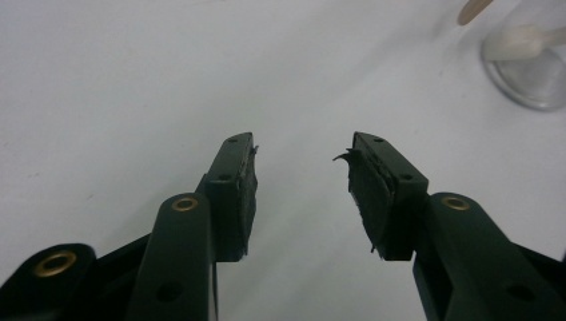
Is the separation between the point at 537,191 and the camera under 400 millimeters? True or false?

True

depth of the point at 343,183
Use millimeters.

Roughly 171 millimeters.

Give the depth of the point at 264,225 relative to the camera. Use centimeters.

15.7 centimeters.

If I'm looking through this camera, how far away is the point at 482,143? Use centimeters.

19.4 centimeters or so.

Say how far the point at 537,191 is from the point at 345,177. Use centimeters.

About 13.1 centimeters.

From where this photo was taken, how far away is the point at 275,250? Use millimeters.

Depth: 153 millimeters.

